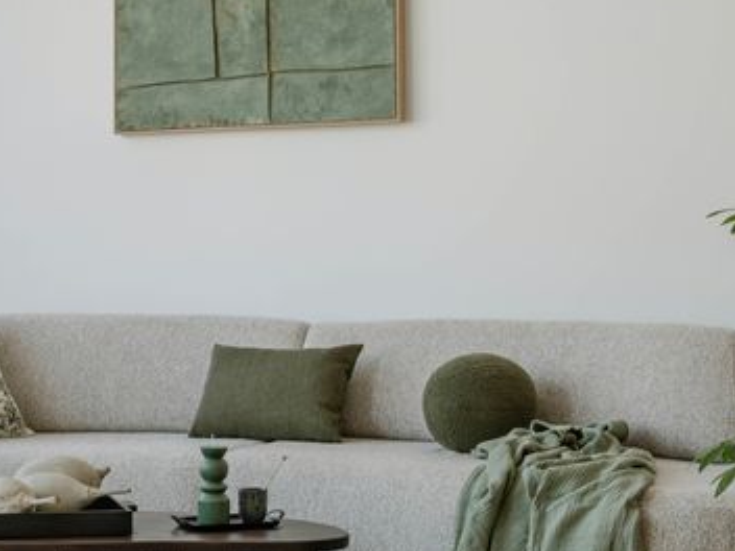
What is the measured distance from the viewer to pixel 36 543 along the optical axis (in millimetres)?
3360

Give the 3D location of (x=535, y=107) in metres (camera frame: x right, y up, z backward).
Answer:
(0.52, 0.52, -5.08)

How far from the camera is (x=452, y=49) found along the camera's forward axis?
204 inches

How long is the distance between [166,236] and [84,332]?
56cm

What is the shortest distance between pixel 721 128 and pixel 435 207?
92 cm

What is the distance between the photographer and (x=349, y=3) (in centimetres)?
528

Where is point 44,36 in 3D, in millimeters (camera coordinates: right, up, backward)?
(-1142, 846, -5741)

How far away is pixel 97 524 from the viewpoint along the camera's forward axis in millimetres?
3444

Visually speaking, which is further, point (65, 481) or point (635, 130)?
point (635, 130)

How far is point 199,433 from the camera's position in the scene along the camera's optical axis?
4765mm

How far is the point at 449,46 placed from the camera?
519 cm

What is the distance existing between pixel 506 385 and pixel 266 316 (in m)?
1.26

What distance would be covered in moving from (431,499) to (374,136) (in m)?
1.62

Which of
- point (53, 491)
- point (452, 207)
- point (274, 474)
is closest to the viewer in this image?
point (53, 491)

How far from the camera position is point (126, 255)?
560 cm

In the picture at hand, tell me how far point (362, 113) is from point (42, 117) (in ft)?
4.04

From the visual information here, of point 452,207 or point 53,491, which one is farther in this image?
point 452,207

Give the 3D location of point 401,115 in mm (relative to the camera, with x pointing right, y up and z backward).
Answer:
(109, 508, -5211)

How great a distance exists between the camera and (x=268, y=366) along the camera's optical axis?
4.75m

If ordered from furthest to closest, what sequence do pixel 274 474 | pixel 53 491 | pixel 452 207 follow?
pixel 452 207, pixel 274 474, pixel 53 491

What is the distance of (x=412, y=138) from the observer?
5.23 meters

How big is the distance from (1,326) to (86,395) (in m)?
0.39
